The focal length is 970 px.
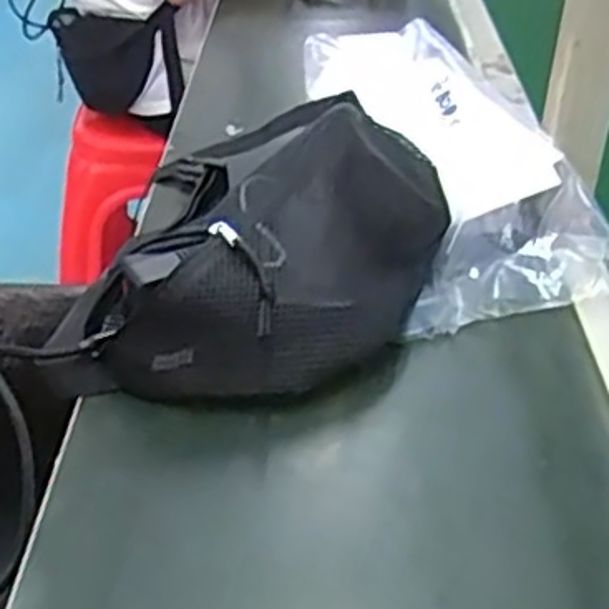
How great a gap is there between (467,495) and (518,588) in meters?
0.061

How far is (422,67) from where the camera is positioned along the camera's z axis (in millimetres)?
823

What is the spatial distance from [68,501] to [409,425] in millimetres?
190

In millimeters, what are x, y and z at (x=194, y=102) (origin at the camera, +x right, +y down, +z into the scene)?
(-136, -252, 1191)

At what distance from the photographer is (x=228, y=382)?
557 mm

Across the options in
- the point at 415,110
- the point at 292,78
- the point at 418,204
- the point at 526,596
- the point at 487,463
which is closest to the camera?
the point at 526,596

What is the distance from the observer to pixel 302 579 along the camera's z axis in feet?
1.536

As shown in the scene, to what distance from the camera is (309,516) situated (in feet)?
1.645

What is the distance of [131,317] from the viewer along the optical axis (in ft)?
1.837

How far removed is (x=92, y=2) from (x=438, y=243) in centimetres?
92.5

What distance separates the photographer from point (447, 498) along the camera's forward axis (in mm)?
507

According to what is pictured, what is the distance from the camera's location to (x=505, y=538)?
0.484m

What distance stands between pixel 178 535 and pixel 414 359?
0.625 feet

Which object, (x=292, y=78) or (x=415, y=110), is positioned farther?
(x=292, y=78)

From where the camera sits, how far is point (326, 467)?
531 mm

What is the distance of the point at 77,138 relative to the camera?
1.526 meters

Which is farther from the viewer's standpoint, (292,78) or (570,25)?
(292,78)

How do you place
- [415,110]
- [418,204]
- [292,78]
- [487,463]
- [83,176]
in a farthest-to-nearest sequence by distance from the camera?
1. [83,176]
2. [292,78]
3. [415,110]
4. [418,204]
5. [487,463]

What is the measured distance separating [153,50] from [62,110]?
1.564 metres

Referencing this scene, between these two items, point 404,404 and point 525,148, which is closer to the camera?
point 404,404

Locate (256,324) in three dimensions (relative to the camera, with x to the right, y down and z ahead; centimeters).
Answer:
(-2.7, 1.1, 54.2)

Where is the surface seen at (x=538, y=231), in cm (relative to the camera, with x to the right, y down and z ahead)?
(16.5, -5.2, 68.9)

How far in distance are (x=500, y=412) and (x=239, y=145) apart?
33.2 centimetres
